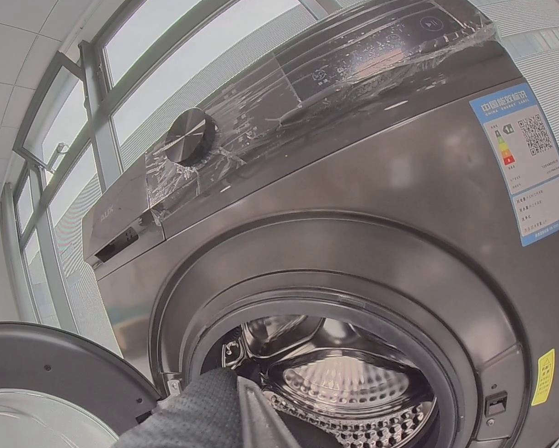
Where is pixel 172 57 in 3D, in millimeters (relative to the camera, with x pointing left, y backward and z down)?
(611, -1249, -1075)

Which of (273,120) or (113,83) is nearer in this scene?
(273,120)

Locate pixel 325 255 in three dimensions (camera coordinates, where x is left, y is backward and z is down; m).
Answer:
(-0.039, -0.203, 0.026)

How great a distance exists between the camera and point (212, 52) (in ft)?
3.79

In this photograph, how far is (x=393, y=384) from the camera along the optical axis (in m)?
0.44

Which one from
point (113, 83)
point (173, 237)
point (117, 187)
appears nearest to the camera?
point (173, 237)

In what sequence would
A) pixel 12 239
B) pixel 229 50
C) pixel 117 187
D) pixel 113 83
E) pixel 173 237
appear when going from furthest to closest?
1. pixel 12 239
2. pixel 113 83
3. pixel 229 50
4. pixel 117 187
5. pixel 173 237

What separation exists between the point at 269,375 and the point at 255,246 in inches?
19.40

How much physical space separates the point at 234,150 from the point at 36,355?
334 mm

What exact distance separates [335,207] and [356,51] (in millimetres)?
129

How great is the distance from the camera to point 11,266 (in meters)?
1.99

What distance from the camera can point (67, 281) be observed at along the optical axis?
169.7cm

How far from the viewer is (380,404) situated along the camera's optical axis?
16.81 inches

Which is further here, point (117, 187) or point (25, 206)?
point (25, 206)

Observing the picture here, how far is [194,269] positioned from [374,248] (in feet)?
0.60

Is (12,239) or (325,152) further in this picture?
(12,239)

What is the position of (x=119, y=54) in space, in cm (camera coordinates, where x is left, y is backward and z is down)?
(115.6, -138.6, -139.2)

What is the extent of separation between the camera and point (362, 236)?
0.19 m

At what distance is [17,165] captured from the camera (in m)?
1.96

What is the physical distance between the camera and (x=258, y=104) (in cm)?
20.4

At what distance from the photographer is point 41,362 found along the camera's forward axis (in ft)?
0.53

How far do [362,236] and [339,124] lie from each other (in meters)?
0.09

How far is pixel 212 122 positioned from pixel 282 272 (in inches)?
6.21
